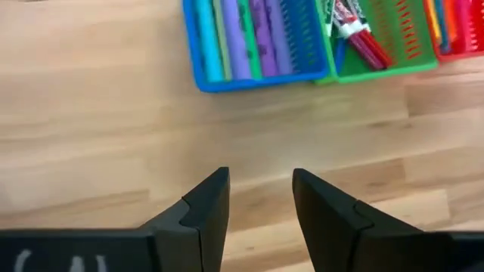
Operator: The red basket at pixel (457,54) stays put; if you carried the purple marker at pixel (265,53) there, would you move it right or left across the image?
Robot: Right
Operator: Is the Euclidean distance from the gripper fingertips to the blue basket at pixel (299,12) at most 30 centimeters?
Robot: Yep
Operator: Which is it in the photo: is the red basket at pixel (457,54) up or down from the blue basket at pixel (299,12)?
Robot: Down
